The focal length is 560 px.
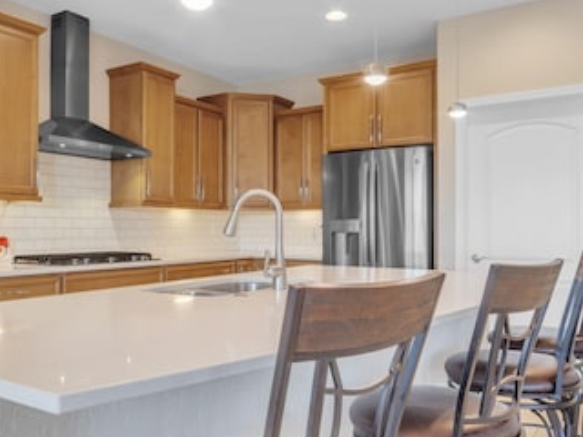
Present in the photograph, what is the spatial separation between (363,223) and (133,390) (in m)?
3.87

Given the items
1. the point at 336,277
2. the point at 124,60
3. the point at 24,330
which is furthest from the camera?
the point at 124,60

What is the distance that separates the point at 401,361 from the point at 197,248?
475 cm

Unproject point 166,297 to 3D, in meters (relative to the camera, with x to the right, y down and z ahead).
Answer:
(-0.44, 0.27, 1.94)

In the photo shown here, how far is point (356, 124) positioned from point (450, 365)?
9.97 ft

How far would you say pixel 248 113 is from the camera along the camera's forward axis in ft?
18.0

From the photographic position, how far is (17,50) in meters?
3.55

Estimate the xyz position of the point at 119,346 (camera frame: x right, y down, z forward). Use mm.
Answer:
(-335, 249, 1076)

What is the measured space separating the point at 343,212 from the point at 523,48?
5.86ft

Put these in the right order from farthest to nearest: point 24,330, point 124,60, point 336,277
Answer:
point 124,60
point 336,277
point 24,330

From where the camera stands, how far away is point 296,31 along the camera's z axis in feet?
15.1

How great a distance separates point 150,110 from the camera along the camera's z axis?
4568mm

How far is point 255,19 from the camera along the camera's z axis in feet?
14.2

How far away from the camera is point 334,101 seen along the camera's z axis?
4940 mm

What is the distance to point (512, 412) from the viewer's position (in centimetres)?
149

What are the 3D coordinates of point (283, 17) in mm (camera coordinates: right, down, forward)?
(-70, -1521, 4285)

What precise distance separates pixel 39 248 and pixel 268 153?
2.30 m

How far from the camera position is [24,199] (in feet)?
11.8

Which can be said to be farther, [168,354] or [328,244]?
[328,244]

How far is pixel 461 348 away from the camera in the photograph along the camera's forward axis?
2.60 meters

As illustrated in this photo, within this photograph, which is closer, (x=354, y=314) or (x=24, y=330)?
(x=354, y=314)

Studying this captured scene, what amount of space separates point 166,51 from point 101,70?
0.69 metres

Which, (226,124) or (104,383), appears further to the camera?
(226,124)
